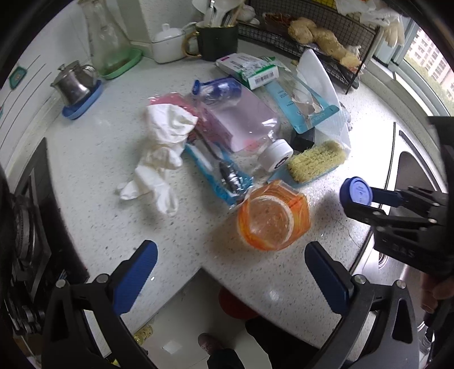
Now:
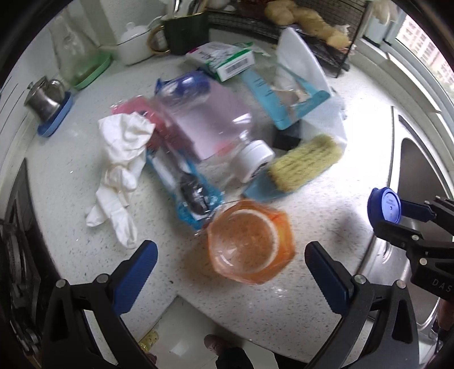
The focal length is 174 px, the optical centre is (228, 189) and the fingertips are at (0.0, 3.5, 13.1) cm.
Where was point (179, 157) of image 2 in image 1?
[215, 147]
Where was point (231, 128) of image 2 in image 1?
[259, 129]
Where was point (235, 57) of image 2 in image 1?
[263, 70]
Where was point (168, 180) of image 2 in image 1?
[205, 164]
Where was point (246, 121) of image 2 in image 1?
[272, 124]
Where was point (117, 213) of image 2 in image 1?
[159, 186]
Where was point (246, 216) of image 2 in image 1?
[269, 199]
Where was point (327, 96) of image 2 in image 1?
[337, 110]
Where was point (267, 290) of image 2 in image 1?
[281, 265]
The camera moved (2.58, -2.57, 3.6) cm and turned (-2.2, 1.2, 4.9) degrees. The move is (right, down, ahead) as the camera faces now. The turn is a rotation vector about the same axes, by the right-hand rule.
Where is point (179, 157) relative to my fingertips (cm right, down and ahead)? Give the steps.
Same point in image 1: (215, 147)
Lens distortion: too large to triangulate
Depth ≈ 17.1 cm
Right of the camera ≈ -5.0 cm
Down from the camera ≈ -3.3 cm
From the fingertips = (right, down, depth) - fingertips = (-5.0, -3.3, 17.1) - (0.0, 3.5, 13.1) = (-5.0, -6.8, 4.0) cm
Between the fingers? no
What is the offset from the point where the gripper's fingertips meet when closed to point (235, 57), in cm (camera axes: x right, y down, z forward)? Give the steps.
Same point in image 1: (263, 70)
Lens distortion: too large to triangulate
Depth ≈ 18.5 cm
Right of the camera ≈ 0.9 cm
Down from the camera ≈ -17.9 cm
From the fingertips = (right, down, depth) - fingertips = (0.9, -17.9, 18.5) - (0.0, 3.5, 13.1) = (0.9, -21.4, 5.4) cm
Between the fingers? no
